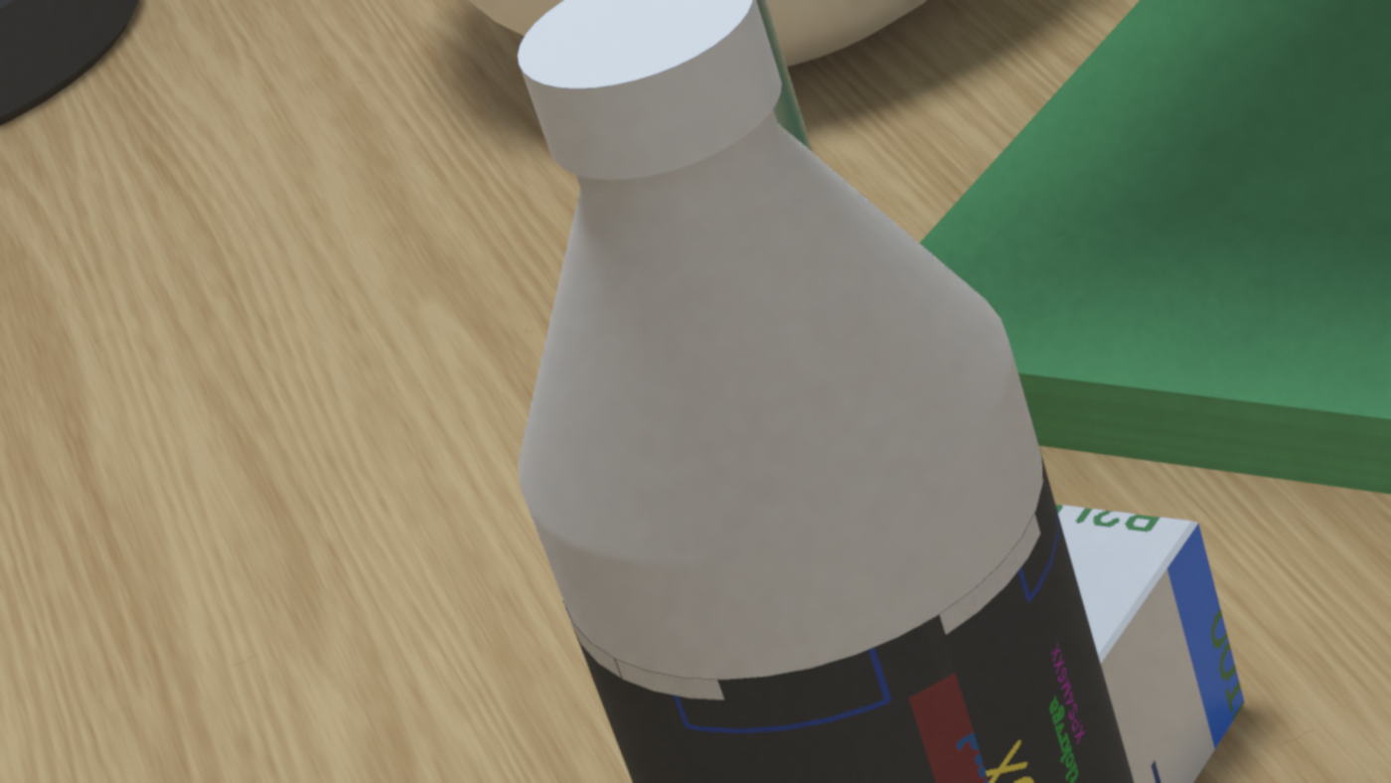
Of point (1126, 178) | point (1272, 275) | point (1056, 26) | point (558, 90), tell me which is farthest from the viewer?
point (1056, 26)

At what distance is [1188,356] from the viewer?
64.4 cm

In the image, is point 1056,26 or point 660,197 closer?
point 660,197

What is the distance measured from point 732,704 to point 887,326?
52mm

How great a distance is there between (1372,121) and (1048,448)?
0.326 feet

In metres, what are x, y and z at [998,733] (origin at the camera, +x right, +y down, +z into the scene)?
(0.039, 0.044, 0.449)

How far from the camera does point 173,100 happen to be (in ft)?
2.980

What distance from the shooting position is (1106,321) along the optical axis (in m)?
0.661

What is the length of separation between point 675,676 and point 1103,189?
0.285m

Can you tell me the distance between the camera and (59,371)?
0.802m

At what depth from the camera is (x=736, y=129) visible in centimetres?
41.9

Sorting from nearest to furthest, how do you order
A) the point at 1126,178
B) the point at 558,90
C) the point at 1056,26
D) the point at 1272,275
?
the point at 558,90
the point at 1272,275
the point at 1126,178
the point at 1056,26

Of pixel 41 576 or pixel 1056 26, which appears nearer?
pixel 41 576

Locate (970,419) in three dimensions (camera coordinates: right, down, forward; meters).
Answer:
(0.034, 0.004, 0.434)

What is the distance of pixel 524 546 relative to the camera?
686 mm

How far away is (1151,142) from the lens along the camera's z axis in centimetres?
71.2

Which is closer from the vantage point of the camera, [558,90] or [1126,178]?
[558,90]

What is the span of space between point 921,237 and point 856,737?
31.1cm

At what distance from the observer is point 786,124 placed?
2.127 feet

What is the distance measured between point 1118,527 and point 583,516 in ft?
0.507

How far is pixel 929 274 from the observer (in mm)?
442

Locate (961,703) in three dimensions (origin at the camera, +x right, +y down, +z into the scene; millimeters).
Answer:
(34, 40, 444)

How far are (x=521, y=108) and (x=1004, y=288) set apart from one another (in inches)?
7.91
